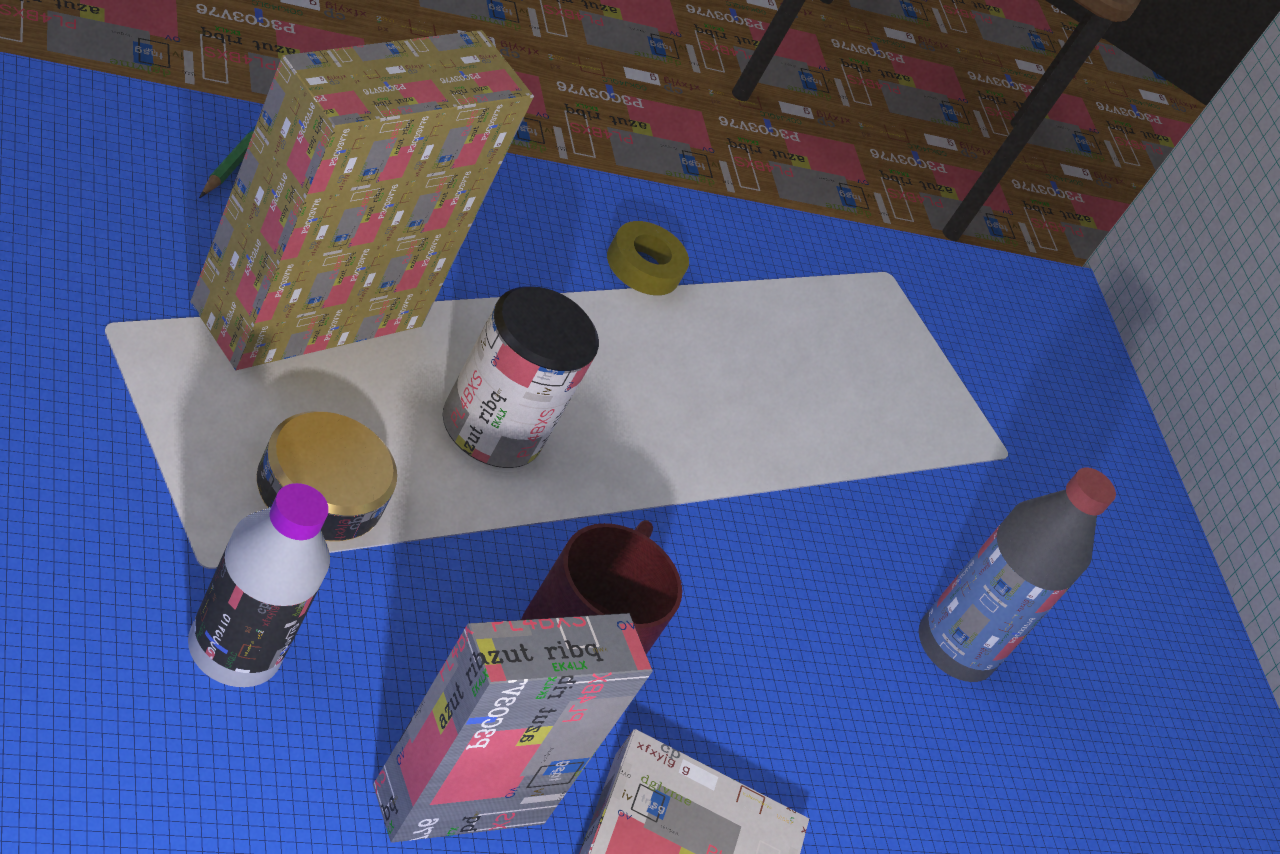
Q: Next, the distance between the spot at (426, 731) and the spot at (253, 473). In meters, please.
A: 0.26 meters
Q: Next, the distance between the can at (331, 469) and the bottle at (1015, 578). In meters, please.
A: 0.46 meters
Q: Next, the distance between the box at (510, 724) and the spot at (19, 280). In meters, please.
A: 0.48 meters
Q: Next, the distance between the spot at (600, 813) and the spot at (709, 357). In meters, please.
A: 0.45 meters
Q: Next, the distance between the spot at (524, 766) and the spot at (346, 169). In meters, please.
A: 0.38 meters
Q: From the camera's point of view, is the spot at (426, 731) or the bottle at (1015, 578) farther away?
A: The bottle at (1015, 578)
Q: Which is further into the scene, the box at (510, 724) or the can at (331, 469)?
A: The can
